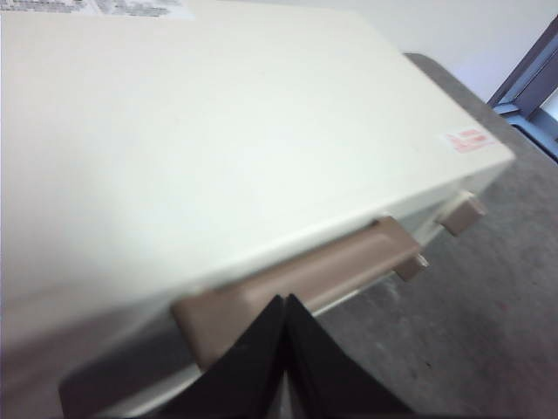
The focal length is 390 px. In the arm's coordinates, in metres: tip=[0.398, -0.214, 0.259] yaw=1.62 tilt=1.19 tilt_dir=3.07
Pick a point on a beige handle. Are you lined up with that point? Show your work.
Beige handle: at (212, 318)
Going straight down, the gripper lands at: (269, 340)
Offset right in the picture ~ -0.019 m
Offset up in the picture ~ 0.012 m
Picture right, in the arm's axes = (cos(yaw), sin(yaw)) = (cos(1.62), sin(1.62)) = (-0.049, 0.999)
Picture up, in the arm's axes = (-sin(yaw), cos(yaw)) = (-0.999, -0.049)
Move = offset right * picture right + offset up * picture up = -0.019 * (-0.049, 0.999) + 0.012 * (-0.999, -0.049) = (-0.011, -0.020) m
New position = tip + move = (0.398, -0.214) + (-0.011, -0.020) = (0.387, -0.234) m
Distance to move = sqrt((-0.011)**2 + (-0.020)**2) = 0.023 m
Lined up (within 0.02 m)? 0.023 >= 0.02, so no
